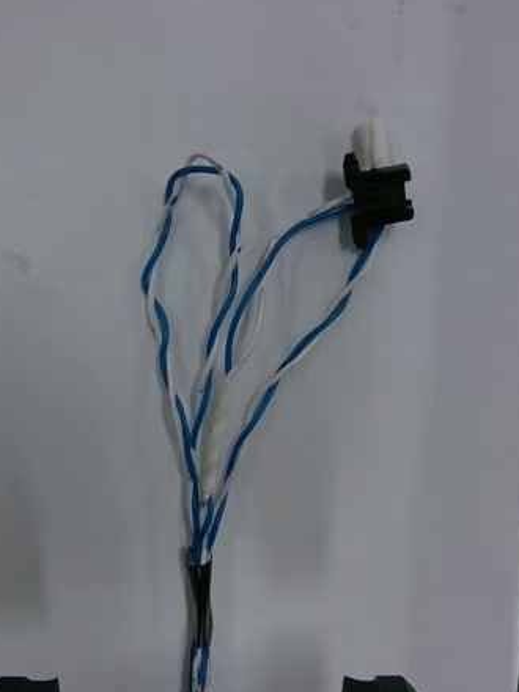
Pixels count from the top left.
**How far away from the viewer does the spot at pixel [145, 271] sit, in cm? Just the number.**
10.6

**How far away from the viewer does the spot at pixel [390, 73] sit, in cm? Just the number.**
10.8

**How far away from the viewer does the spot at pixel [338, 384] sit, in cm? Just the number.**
11.6

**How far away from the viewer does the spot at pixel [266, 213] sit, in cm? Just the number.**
10.8

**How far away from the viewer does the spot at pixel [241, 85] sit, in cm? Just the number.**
10.4

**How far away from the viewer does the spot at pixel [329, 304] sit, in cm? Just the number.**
11.3

